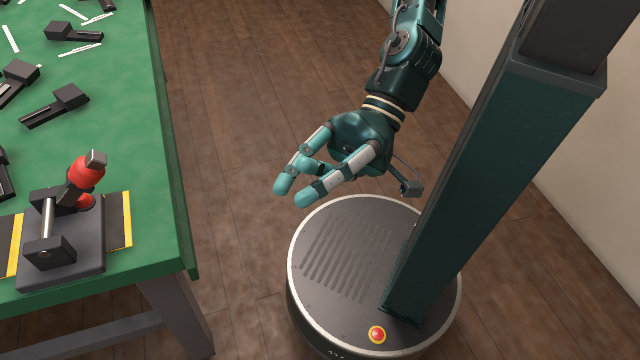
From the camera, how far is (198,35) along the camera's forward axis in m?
2.301

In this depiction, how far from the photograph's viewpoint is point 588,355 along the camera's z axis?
4.237 ft

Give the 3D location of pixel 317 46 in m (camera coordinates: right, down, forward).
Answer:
(-0.015, -0.793, 2.312)

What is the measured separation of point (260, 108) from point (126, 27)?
929mm

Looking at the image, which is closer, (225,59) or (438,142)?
(438,142)

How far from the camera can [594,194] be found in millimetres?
1480

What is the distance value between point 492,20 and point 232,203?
1.415m

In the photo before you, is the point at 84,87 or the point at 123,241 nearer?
the point at 123,241

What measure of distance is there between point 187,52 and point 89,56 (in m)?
1.319

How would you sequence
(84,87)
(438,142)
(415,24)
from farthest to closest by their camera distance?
(438,142) → (84,87) → (415,24)

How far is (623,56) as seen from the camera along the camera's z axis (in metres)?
1.272

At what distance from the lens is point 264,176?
167.2cm

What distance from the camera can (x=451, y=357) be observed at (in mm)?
1259

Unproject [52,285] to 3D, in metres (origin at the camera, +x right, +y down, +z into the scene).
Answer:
(-0.406, 0.160, 0.590)

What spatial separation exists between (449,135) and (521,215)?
1.657 ft

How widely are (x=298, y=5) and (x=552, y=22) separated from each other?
241.6 cm

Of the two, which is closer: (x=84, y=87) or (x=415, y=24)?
(x=415, y=24)

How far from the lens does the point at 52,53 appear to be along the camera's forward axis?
948mm

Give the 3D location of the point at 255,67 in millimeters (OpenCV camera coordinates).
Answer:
(-356, -620, 2145)

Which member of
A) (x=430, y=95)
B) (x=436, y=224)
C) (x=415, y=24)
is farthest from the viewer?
(x=430, y=95)

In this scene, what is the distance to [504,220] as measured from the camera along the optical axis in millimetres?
1611

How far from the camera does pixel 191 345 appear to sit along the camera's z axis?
3.558ft

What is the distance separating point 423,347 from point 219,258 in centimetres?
76.6
